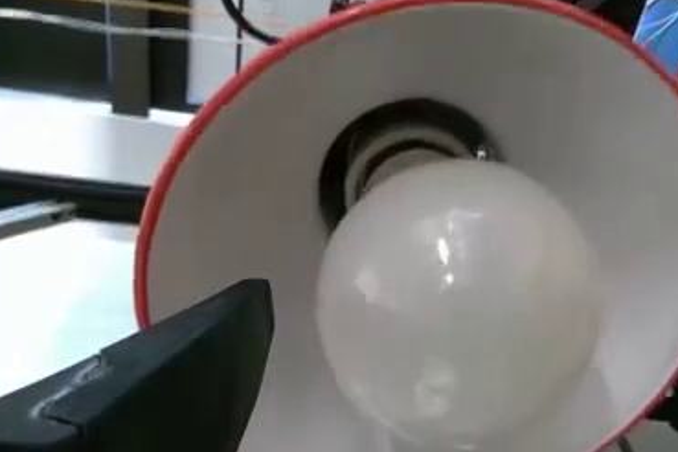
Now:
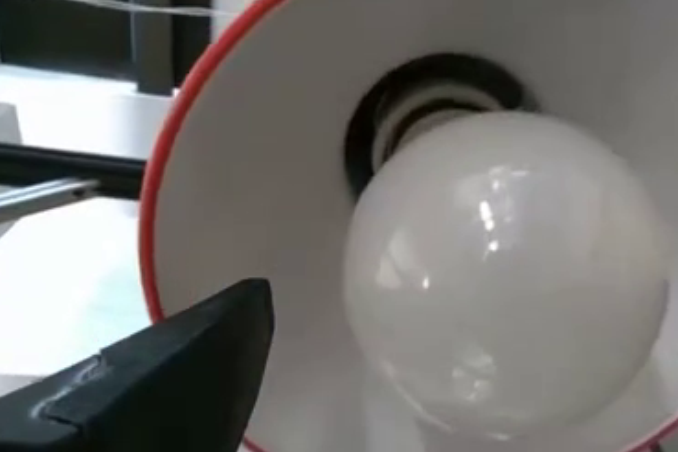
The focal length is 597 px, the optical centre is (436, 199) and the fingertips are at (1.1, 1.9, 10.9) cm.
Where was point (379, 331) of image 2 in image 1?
[349, 352]
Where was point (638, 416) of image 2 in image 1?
[592, 423]
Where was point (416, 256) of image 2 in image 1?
[382, 285]
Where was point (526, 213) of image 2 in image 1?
[479, 250]
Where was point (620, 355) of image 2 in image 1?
[561, 373]
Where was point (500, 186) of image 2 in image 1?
[455, 227]
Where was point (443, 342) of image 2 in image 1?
[407, 362]
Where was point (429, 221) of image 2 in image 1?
[393, 255]
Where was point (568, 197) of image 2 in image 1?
[516, 236]
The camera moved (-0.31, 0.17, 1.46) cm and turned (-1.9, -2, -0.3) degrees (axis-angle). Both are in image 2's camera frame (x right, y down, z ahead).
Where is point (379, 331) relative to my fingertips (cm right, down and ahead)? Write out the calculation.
Match in image 1: (349, 352)
Lens distortion: small
Corrected for the turn = (349, 352) rotated by (1.9, 2, 0.3) degrees = (370, 330)
Shift in x = 370 − 379 = -9 px, too small to triangulate
Estimated depth ≈ 11.3 cm
Right of the camera = (x − centre x) × depth ÷ focal length = (379 − 436) × 11.3 ÷ 597 = -1.1 cm
Down from the camera = (y − centre y) × depth ÷ focal length = (331 − 199) × 11.3 ÷ 597 = 2.5 cm
Offset = (right, down, depth) − fingertips = (-1.1, 2.5, 11.3) − (1.1, 1.9, 10.9) = (-2.2, 0.6, 0.4) cm
Would closing now pinch that exact spot? maybe
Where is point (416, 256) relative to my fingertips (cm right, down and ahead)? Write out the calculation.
Match in image 1: (382, 285)
Lens distortion: small
Corrected for the turn = (382, 285) rotated by (1.9, 2, 0.3) degrees = (403, 264)
Shift in x = 403 − 416 = -13 px
Pixels from centre = 403 − 436 = -33 px
Depth = (focal length × move right − pixels from centre × move ahead) ÷ shift = (597 × (-0.31) − (-33) × 1.46) ÷ (-13) = (-185.07 − (-48.18)) ÷ (-13) = -136.89 ÷ (-13) = 10.5 cm
Right of the camera = (x − centre x) × depth ÷ focal length = (416 − 436) × 10.5 ÷ 597 = -0.4 cm
Down from the camera = (y − centre y) × depth ÷ focal length = (256 − 199) × 10.5 ÷ 597 = 1.0 cm
Offset = (right, down, depth) − fingertips = (-0.4, 1.0, 10.5) − (1.1, 1.9, 10.9) = (-1.5, -0.9, -0.4) cm
Would closing now pinch that exact spot? yes
